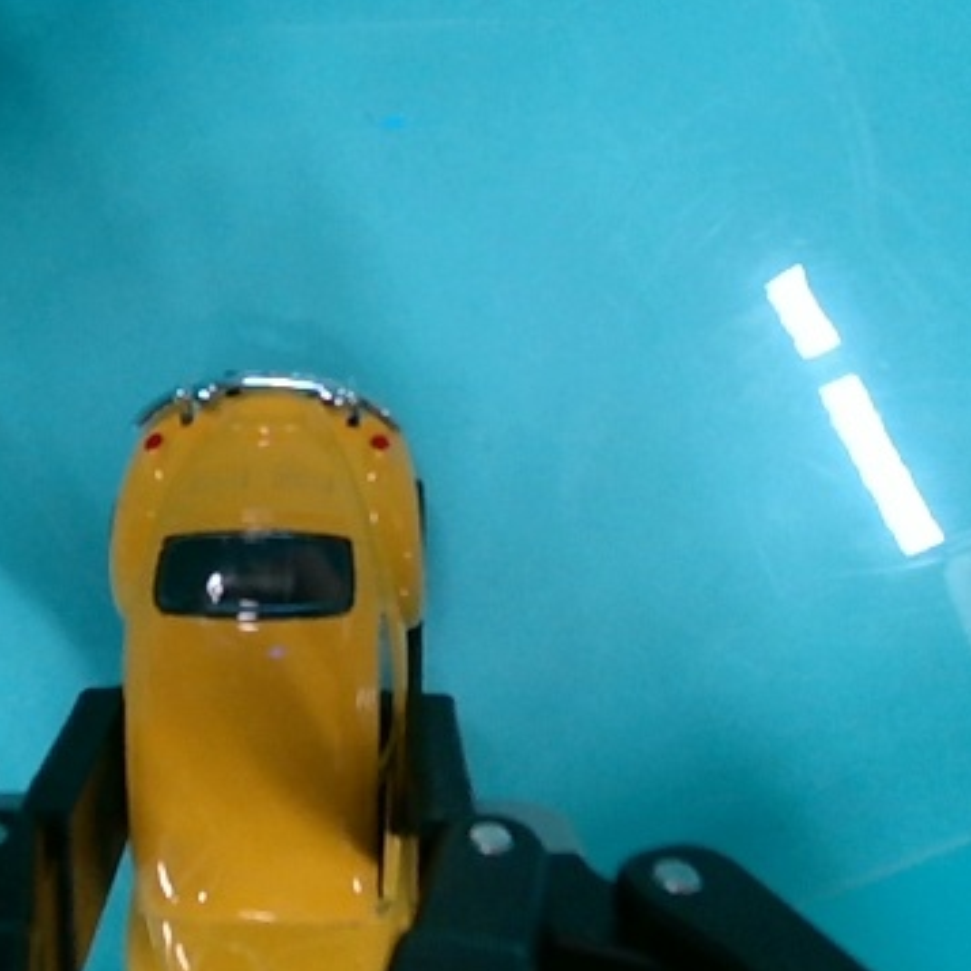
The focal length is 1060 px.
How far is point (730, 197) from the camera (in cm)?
16.3
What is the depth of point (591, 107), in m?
0.161
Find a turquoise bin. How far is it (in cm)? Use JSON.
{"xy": [689, 101], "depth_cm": 15.9}
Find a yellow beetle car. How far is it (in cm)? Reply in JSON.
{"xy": [270, 509], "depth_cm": 14.0}
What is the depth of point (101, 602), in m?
0.188
